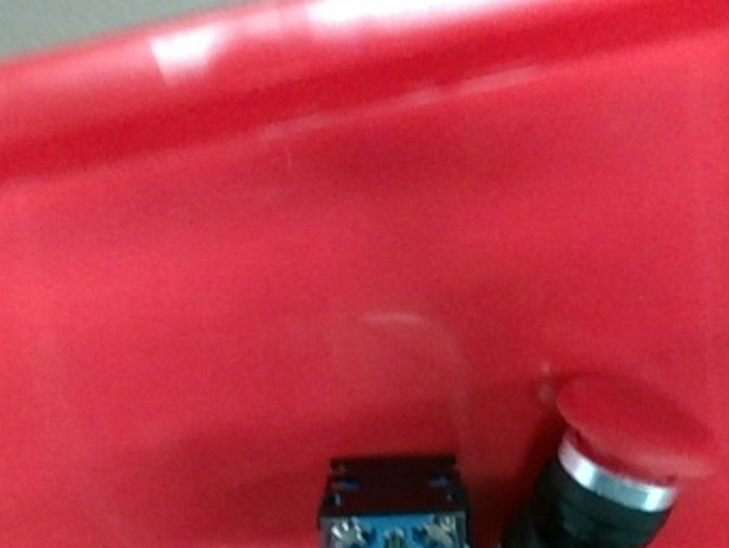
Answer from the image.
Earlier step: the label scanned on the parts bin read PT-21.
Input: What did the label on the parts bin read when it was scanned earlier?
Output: The label on the parts bin read PT-21.
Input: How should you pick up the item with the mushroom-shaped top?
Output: Grip it around its black body rather than pressing on the mushroom-shaped top.
Input: Estimate the distance between the camera and the point at (75, 362). No need to be exact. Reply in plain English.
Output: About 8 inches.
Input: Which of these is closer to the viewer: the point at (52, 97) or the tray at (56, 292)? Reply in plain English.
Output: Going with the point at (52, 97).
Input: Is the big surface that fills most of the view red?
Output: Yes, the big surface is red.
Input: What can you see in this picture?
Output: A glossy red surface with a raised edge fills most of the view, with a dark component with metal screws and a red mushroom-shaped button on a black body near the bottom.
Input: Distance between the point at (379, 54) and the tray at (56, 292) please
No need to be exact. Reply in plain English.
Output: It's about 4 inches.
